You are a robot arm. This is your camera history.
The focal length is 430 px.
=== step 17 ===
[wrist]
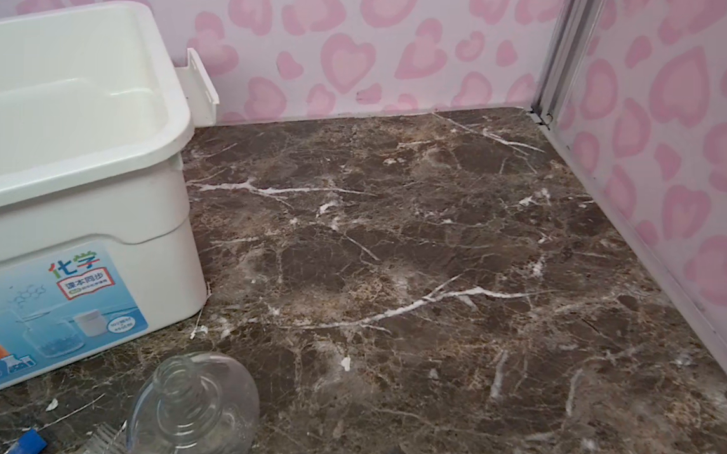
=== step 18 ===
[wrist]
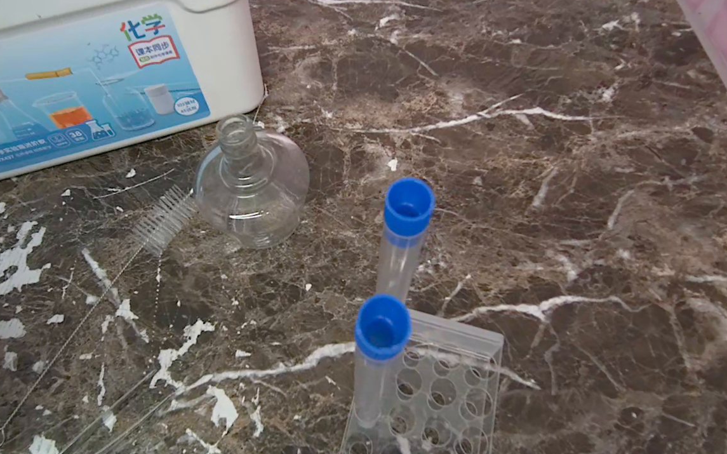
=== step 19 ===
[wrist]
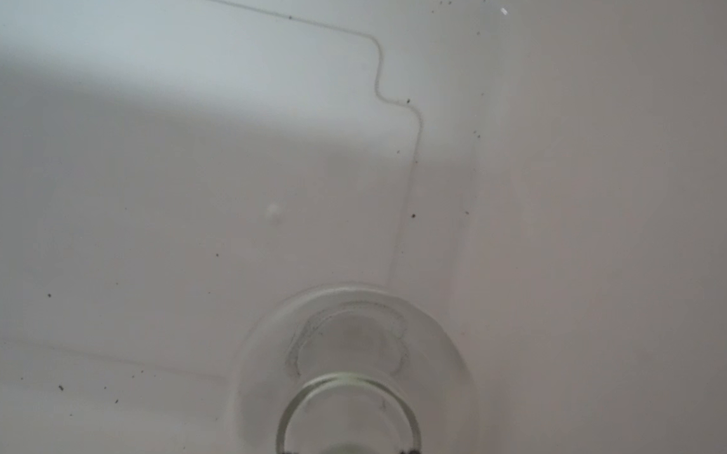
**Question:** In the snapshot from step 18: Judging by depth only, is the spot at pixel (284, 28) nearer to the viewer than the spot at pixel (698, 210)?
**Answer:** No

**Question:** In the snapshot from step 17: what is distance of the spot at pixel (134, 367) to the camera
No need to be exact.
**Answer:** Around 32 centimeters

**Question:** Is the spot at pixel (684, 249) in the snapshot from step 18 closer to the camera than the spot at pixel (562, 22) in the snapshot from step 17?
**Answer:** Yes

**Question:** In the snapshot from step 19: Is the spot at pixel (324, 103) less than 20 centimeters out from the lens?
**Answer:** Yes

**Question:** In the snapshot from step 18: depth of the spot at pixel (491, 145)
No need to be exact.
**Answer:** Around 36 centimeters

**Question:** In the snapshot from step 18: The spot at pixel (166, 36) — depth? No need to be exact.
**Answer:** Around 29 centimeters

